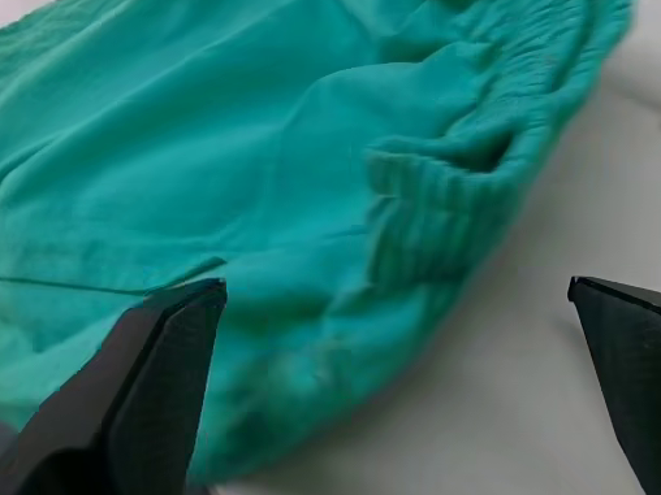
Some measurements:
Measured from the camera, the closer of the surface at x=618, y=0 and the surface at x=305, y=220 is the surface at x=618, y=0.
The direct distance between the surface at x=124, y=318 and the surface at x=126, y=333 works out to 0.5 centimeters.
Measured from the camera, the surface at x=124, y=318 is 7.9 centimeters away.
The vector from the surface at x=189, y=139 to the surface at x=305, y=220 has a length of 5.1 centimeters.
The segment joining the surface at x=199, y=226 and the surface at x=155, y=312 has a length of 6.7 centimeters.
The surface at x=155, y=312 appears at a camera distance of 7.9 centimeters.
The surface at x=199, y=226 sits 14.4 centimeters from the camera.
